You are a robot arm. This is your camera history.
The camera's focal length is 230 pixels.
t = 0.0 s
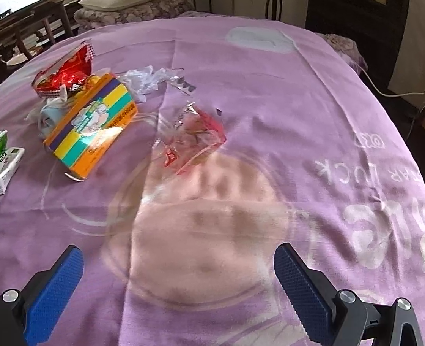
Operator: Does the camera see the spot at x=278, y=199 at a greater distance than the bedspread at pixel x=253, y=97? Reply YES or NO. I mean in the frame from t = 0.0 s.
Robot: NO
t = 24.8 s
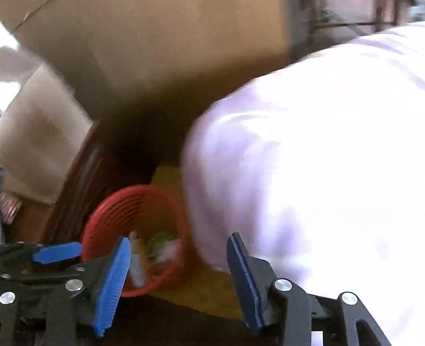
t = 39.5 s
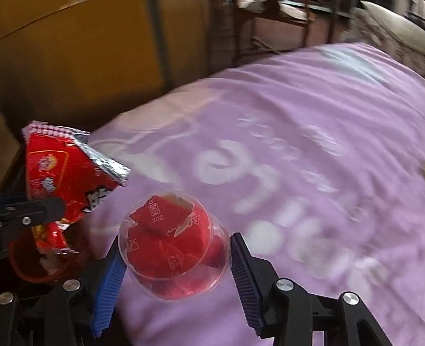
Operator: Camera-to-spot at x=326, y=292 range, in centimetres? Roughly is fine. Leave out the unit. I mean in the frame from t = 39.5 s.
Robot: 17
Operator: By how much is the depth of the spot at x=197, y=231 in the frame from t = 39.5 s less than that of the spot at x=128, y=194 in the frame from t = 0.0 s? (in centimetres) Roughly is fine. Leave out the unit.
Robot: 10
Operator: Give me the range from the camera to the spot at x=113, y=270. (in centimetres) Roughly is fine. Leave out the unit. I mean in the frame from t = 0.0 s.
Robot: 15
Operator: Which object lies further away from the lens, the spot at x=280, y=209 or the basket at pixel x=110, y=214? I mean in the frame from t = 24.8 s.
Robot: basket at pixel x=110, y=214
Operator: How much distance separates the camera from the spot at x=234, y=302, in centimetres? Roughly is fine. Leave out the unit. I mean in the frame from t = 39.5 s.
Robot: 17
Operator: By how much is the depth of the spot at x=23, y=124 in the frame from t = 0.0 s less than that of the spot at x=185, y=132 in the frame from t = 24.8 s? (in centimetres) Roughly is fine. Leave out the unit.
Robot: 25
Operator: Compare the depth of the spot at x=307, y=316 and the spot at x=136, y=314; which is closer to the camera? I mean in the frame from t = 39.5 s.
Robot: spot at x=307, y=316
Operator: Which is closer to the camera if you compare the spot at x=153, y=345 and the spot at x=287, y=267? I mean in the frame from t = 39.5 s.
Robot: spot at x=153, y=345
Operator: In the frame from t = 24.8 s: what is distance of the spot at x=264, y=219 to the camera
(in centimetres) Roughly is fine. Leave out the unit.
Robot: 16
